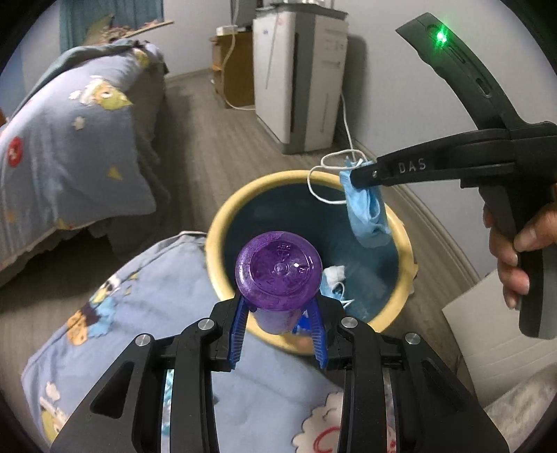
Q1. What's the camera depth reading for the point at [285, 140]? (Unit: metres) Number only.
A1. 0.768

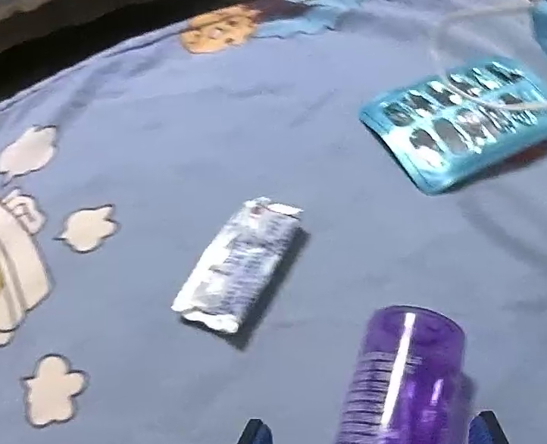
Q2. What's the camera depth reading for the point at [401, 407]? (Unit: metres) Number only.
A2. 0.109

